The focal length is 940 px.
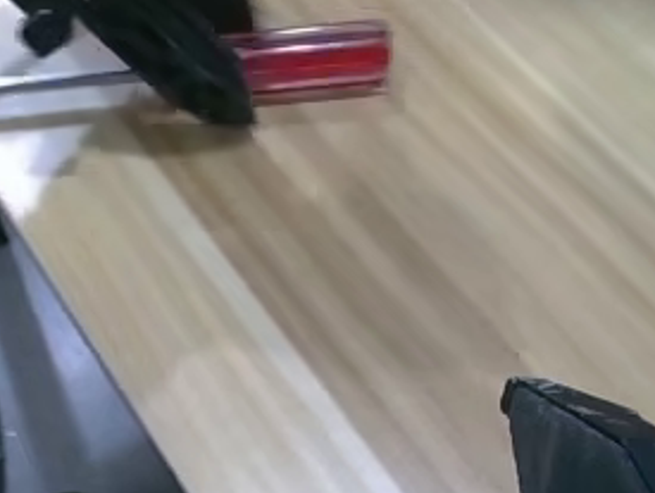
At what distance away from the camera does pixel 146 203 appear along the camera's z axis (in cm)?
33.4

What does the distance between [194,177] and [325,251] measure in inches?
2.16

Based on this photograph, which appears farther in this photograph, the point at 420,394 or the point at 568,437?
the point at 420,394

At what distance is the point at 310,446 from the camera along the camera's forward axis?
29.5 centimetres

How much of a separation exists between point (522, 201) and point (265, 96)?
0.10m

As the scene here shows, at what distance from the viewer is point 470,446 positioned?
30.1 centimetres

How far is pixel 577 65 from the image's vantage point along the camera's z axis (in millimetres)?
383

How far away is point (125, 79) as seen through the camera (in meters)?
0.36

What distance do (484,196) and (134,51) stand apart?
13.1 cm

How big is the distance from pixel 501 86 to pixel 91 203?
158mm

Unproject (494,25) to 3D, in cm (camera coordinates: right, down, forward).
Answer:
(6.2, -8.4, 39.1)

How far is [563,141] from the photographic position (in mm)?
364

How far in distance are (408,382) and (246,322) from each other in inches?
2.19

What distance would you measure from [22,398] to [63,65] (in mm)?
640

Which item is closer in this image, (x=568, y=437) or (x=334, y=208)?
(x=568, y=437)

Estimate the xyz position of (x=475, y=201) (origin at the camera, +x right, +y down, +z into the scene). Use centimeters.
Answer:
(5.0, -1.5, 34.8)

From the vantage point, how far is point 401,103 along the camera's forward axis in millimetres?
367

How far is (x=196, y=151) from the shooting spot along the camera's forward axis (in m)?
0.35

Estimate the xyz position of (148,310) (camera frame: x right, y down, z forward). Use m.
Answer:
(-0.060, 0.021, 0.313)

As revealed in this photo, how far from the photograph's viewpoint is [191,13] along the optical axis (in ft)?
1.06
